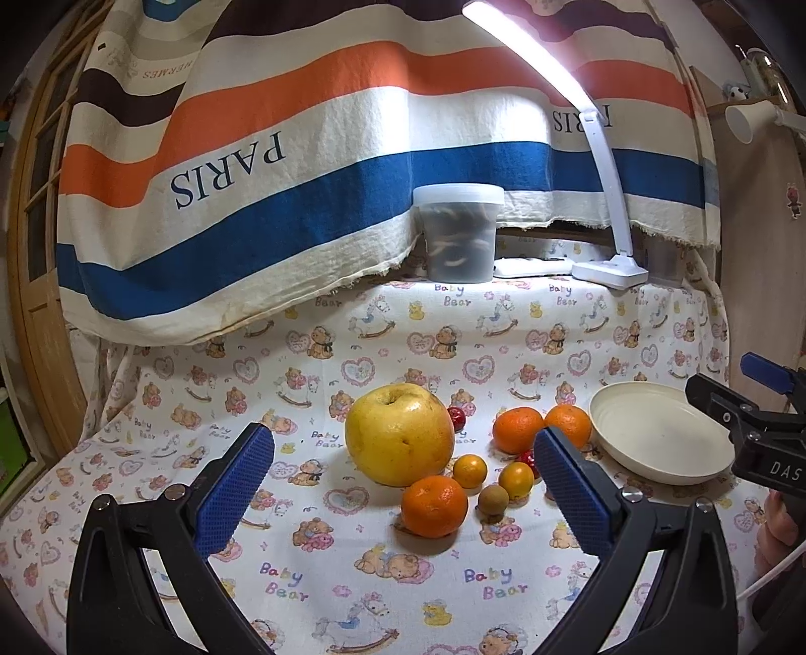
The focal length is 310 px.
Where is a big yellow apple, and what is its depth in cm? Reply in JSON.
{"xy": [398, 428], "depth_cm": 21.3}
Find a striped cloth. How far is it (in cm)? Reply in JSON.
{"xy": [250, 148], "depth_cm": 23.7}
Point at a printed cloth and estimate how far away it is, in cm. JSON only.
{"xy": [323, 572], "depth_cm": 15.2}
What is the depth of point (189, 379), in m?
0.321
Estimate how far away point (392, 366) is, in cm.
33.4
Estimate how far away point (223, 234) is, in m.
0.249
